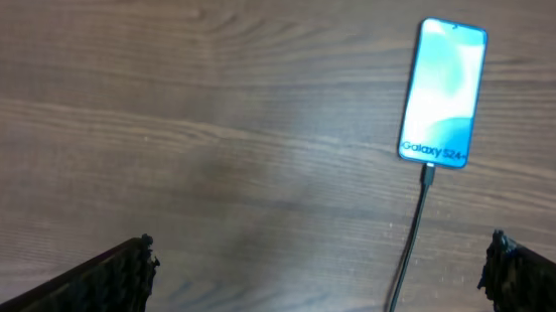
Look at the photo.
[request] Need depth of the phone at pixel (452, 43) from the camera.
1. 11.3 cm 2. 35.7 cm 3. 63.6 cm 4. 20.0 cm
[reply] 2.
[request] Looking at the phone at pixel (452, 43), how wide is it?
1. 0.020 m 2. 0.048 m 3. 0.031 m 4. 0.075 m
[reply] 4.
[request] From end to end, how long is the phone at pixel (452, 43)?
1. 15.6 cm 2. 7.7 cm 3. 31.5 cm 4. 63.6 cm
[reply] 1.
